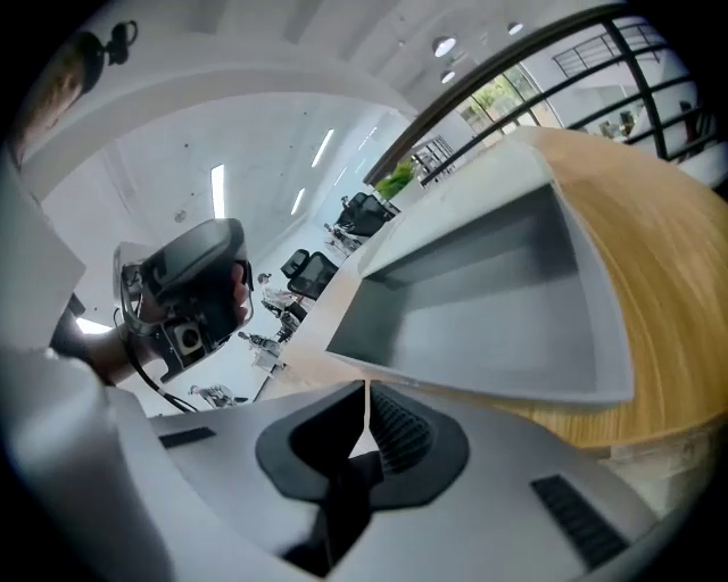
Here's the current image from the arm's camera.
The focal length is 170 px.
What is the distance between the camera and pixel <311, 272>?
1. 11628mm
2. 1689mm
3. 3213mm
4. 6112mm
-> 2
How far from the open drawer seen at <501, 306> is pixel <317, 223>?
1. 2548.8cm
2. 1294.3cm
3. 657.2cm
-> 3
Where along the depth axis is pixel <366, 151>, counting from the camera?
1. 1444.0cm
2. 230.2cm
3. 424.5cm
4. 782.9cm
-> 3
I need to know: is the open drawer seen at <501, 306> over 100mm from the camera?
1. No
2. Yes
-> 2
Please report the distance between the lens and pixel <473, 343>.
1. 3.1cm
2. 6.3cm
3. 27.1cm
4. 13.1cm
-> 4
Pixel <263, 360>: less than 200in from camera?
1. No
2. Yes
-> 2
